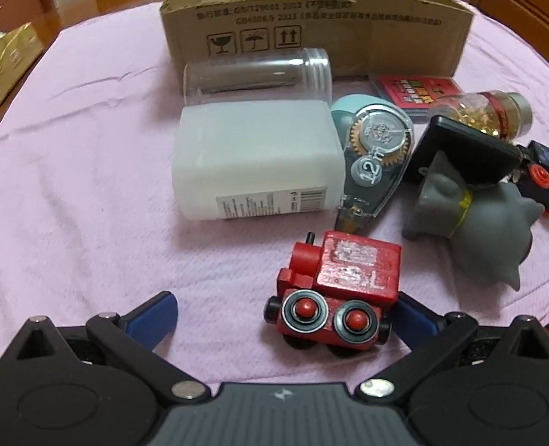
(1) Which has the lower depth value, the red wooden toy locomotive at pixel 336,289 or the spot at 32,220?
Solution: red wooden toy locomotive at pixel 336,289
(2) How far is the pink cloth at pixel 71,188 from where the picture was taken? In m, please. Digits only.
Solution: 0.189
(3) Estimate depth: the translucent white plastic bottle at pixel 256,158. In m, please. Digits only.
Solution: 0.147
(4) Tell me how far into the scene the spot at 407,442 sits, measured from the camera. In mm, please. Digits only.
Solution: 43
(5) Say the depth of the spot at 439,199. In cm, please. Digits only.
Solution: 13.3
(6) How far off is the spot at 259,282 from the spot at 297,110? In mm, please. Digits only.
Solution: 92
